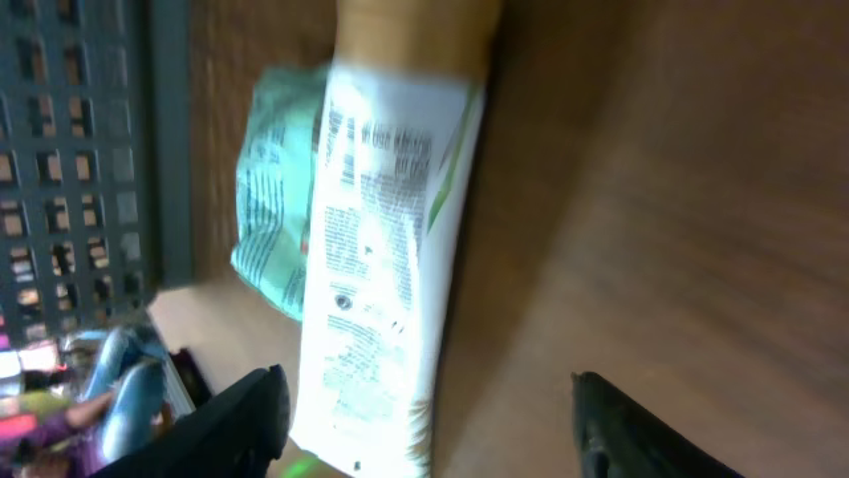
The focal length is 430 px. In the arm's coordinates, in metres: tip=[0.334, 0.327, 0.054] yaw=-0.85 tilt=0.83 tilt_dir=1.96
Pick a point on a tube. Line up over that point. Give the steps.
Tube: pixel (402, 113)
Going straight down, the gripper lands at: (562, 321)
Error right in the picture ≈ -0.036 m
Error up in the picture ≈ 0.064 m
Picture right, in the arm's axes = (cos(yaw), sin(yaw)) = (cos(-0.85), sin(-0.85)) = (0.660, -0.751)
Picture up, in the arm's axes = (-sin(yaw), cos(yaw)) = (0.751, 0.660)
Move = error right * picture right + error up * picture up = -0.036 * (0.660, -0.751) + 0.064 * (0.751, 0.660) = (0.024, 0.069) m
New position = tip + move = (0.334, 0.327) + (0.024, 0.069) = (0.358, 0.396) m
Length of the move = sqrt(0.024^2 + 0.069^2) = 0.073 m
Already lined up (within 0.02 m)? 0.073 >= 0.02, so no
